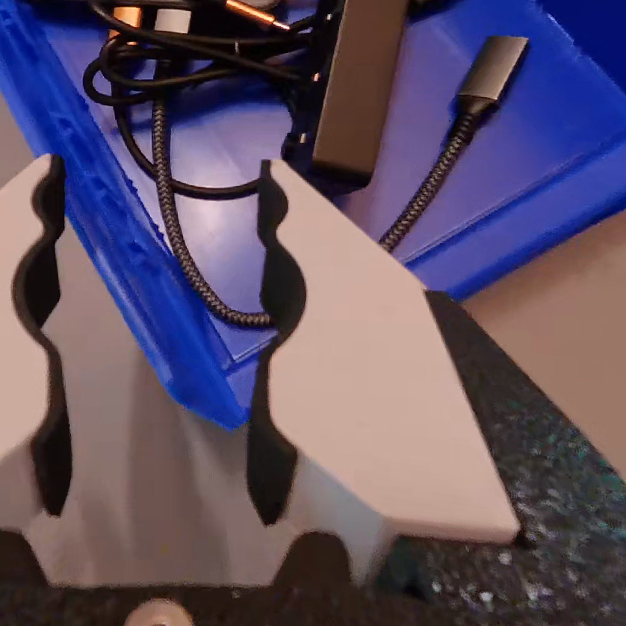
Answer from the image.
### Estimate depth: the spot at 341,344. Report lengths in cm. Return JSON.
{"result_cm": 8.9}

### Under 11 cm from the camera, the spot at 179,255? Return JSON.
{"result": false}

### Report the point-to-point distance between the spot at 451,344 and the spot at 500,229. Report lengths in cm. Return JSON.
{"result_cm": 11.6}

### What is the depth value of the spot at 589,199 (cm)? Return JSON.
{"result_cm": 20.0}

